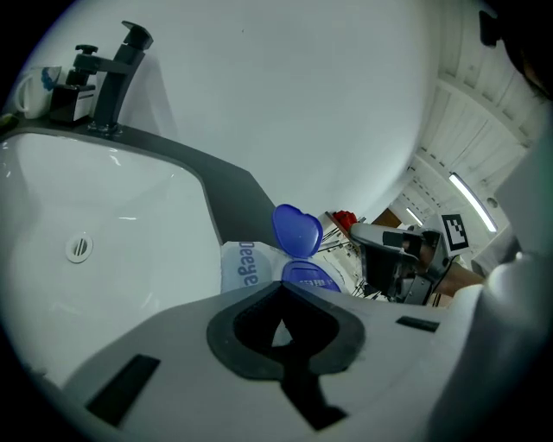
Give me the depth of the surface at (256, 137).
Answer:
approx. 35cm
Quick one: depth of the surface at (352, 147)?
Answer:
approx. 64cm
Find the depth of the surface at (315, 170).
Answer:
approx. 63cm
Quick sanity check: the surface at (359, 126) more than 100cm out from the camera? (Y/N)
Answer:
N
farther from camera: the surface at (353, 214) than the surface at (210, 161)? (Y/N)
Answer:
Y
